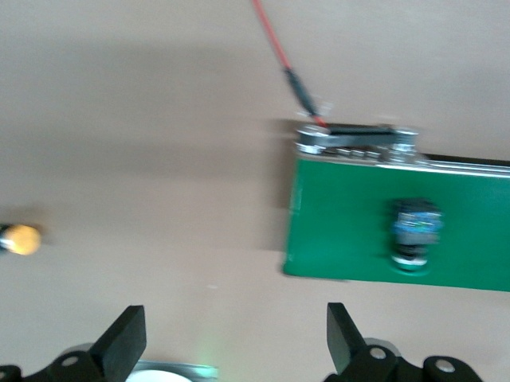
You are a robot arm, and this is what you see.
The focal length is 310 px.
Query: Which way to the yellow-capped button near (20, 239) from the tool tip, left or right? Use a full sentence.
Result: With the gripper as reference, the yellow-capped button near (20, 239) sits to the left.
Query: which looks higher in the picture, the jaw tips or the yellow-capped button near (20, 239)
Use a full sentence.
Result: In the picture, the yellow-capped button near (20, 239) appears higher than the jaw tips.
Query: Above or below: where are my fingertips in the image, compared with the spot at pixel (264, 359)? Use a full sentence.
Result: In the image, the fingertips are above the spot at pixel (264, 359).
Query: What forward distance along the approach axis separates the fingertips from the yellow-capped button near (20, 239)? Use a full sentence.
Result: The along-axis distance from the fingertips to the yellow-capped button near (20, 239) works out to 245 millimeters.
